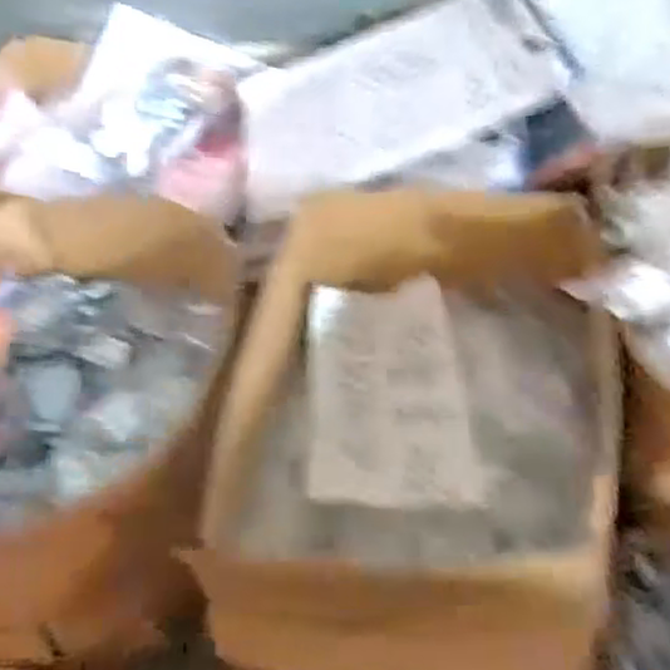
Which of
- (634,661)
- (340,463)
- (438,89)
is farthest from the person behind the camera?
(438,89)

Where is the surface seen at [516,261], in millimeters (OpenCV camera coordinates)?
(151, -63, 703)

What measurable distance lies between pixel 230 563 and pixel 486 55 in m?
0.474

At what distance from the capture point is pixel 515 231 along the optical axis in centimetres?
68.6

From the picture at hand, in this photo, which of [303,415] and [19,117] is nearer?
[303,415]

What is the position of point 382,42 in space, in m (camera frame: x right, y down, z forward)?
(0.048, -0.296, 0.825)

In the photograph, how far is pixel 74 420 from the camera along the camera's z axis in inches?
27.81

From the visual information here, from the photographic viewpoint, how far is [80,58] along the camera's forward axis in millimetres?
1000

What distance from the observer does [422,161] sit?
0.705m

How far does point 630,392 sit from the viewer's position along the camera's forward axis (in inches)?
21.51

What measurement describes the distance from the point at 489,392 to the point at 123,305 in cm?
33.7

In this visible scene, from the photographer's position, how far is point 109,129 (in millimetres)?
927

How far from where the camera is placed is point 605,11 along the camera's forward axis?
0.775 meters

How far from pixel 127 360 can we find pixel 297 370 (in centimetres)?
15.7

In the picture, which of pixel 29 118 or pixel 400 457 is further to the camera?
pixel 29 118

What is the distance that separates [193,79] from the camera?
92.6 centimetres

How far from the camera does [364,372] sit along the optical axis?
711 mm

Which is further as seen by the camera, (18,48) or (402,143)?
(18,48)

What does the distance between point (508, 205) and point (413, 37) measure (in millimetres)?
237

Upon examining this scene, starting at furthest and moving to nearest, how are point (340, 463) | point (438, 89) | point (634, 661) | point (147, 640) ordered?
point (438, 89) → point (340, 463) → point (147, 640) → point (634, 661)

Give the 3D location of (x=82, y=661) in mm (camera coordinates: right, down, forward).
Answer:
(-163, 207, 572)

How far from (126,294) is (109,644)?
0.317 meters

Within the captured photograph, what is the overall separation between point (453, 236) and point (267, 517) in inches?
10.62
